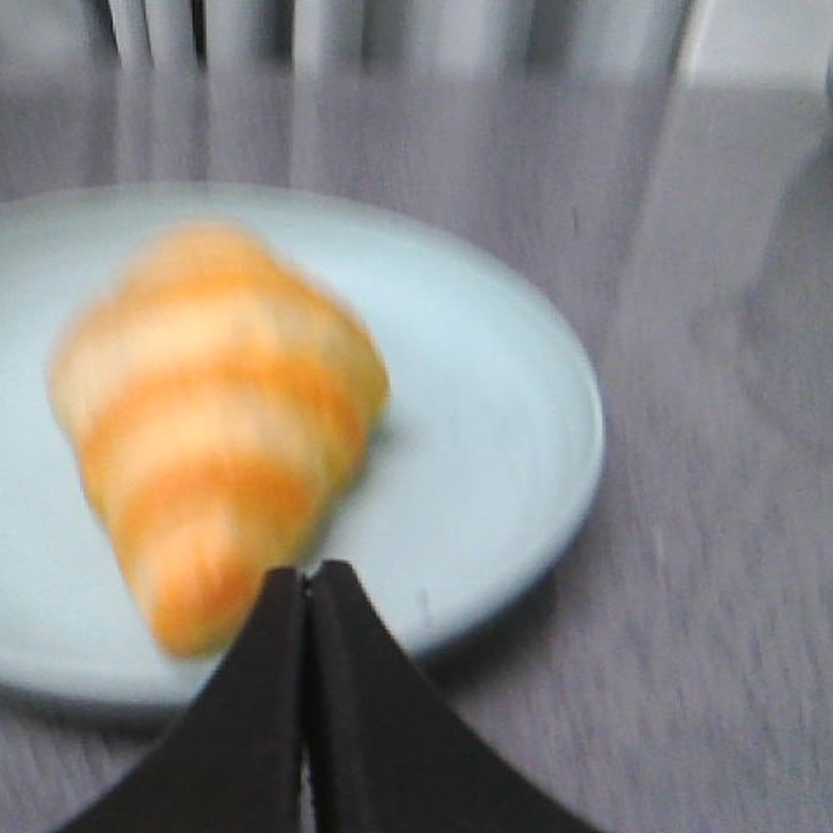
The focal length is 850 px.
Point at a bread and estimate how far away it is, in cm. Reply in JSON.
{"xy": [219, 389], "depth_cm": 18.9}
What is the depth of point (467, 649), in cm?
18.7
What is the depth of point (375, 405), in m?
0.220
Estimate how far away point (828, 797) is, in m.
0.162
